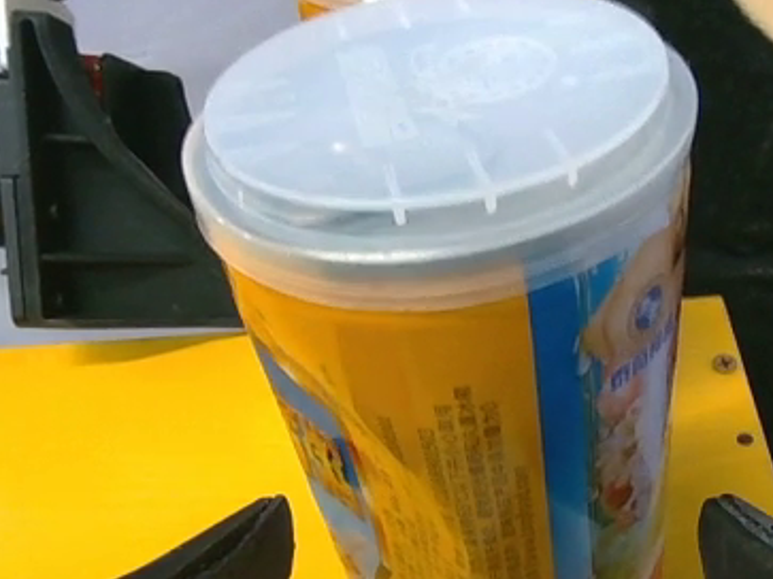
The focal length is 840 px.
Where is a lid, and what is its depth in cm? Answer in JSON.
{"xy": [454, 124], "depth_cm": 10.3}
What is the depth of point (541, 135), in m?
0.099
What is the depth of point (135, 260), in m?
0.286
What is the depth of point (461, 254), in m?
0.090
